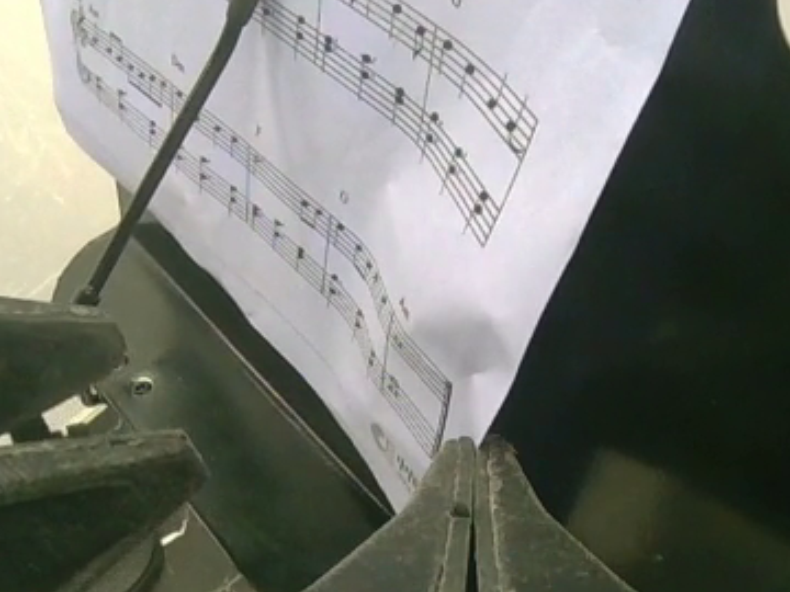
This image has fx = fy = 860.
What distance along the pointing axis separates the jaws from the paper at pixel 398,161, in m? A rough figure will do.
0.04 m.
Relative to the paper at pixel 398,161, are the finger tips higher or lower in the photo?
Lower.
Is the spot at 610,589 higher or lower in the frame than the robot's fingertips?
Lower.
